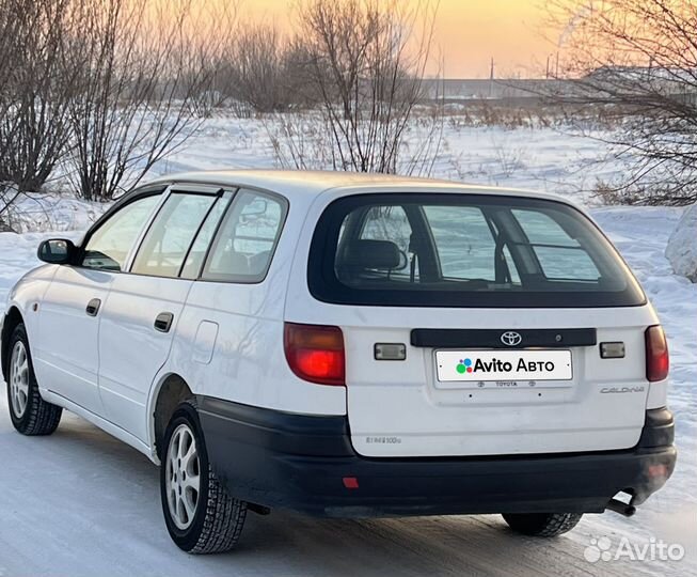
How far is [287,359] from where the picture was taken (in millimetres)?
4266

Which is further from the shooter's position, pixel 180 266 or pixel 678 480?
pixel 678 480

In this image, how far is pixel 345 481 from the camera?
13.8 ft

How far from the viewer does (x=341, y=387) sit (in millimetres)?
4211

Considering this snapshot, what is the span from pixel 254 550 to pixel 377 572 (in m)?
0.55

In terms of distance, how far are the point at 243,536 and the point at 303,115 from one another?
17.0 meters

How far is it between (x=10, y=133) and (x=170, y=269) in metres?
14.0

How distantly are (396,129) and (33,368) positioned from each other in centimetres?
1026

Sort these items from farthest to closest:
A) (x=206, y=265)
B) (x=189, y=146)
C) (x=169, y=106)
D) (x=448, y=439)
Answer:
1. (x=189, y=146)
2. (x=169, y=106)
3. (x=206, y=265)
4. (x=448, y=439)

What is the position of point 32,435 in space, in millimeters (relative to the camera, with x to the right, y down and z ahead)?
(-1858, 863, 6984)

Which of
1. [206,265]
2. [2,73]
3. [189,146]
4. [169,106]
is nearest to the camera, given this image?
[206,265]

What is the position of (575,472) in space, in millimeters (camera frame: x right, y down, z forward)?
(843, 682, 4402)

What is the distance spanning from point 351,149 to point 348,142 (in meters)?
0.16

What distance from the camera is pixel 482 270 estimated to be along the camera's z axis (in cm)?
482

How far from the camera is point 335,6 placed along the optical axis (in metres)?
16.6

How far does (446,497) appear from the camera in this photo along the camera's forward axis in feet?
14.0

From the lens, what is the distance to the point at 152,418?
17.3 ft

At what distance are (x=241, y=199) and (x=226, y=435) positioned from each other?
44.1 inches

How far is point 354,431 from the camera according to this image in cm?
421

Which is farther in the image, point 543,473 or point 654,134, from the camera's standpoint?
point 654,134

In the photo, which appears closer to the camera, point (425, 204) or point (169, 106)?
point (425, 204)

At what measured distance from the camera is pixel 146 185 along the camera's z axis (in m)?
6.12

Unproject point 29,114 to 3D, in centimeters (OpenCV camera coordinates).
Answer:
(-497, -270, 1848)
